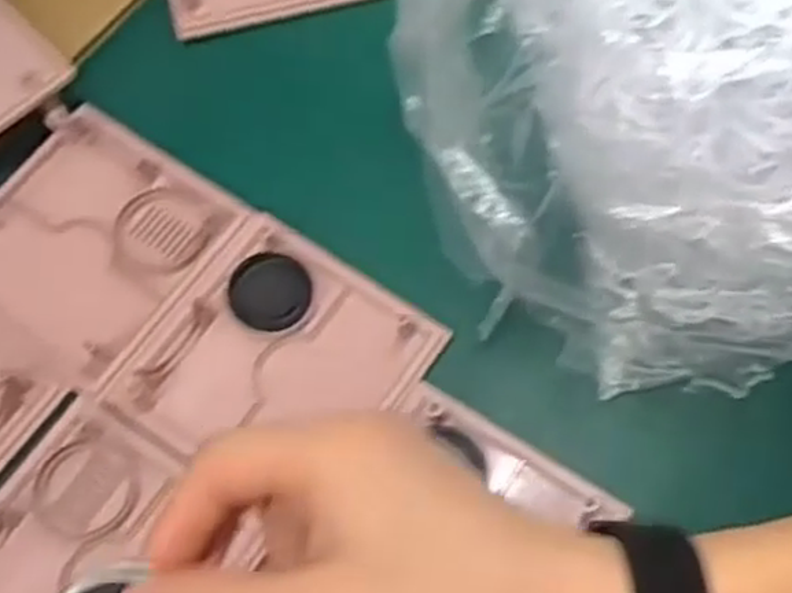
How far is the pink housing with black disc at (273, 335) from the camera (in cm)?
41.6
